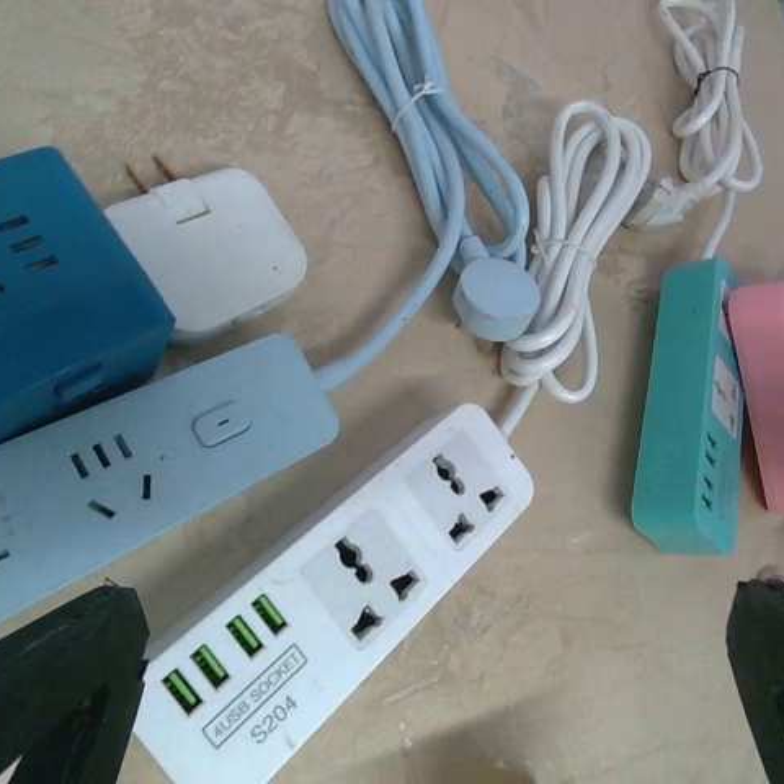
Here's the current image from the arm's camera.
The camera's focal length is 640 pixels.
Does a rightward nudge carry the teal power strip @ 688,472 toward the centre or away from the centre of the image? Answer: away from the centre
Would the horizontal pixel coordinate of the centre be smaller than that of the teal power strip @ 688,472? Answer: yes
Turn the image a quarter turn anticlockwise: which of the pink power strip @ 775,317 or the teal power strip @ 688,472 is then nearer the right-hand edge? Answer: the teal power strip
